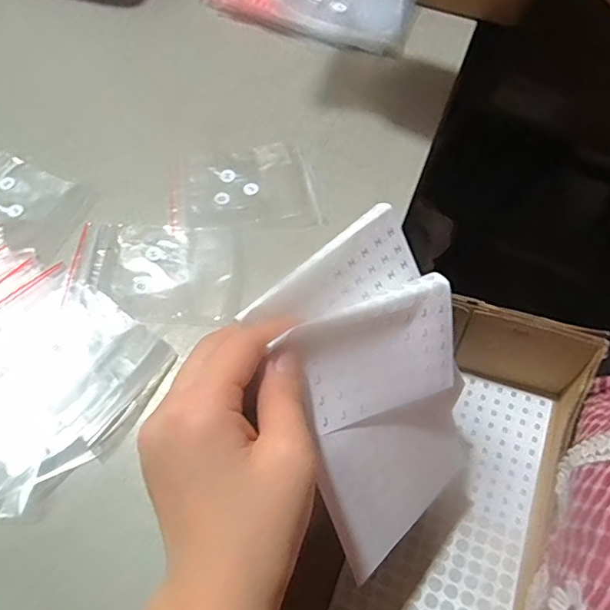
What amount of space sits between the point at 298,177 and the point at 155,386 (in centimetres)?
17.2

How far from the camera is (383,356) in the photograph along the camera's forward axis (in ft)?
0.975

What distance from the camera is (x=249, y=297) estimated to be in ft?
1.035

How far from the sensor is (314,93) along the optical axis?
0.396m

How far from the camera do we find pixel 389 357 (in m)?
0.299

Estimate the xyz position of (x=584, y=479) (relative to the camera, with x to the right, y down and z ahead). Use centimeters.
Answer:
(13.7, 8.6, 25.7)

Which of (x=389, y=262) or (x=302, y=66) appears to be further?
(x=302, y=66)

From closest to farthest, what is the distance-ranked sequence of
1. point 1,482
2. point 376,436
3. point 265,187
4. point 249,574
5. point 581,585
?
point 249,574, point 581,585, point 1,482, point 376,436, point 265,187

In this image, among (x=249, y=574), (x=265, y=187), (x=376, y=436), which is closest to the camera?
(x=249, y=574)

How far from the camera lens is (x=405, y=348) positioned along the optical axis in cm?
30.2

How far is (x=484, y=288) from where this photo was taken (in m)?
1.158

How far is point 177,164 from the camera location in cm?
35.8

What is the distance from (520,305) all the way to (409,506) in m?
0.913

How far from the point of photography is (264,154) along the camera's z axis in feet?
1.197

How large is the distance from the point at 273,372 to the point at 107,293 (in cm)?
12.7

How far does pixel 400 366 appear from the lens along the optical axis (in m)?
0.302

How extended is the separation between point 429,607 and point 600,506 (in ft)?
0.674

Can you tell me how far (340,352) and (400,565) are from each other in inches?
8.48

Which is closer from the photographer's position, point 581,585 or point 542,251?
point 581,585

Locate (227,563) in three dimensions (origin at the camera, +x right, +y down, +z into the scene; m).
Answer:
(-0.030, 0.099, 0.191)

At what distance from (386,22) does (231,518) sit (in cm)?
38.9

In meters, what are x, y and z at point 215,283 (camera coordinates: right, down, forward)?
(-0.056, -0.013, 0.318)
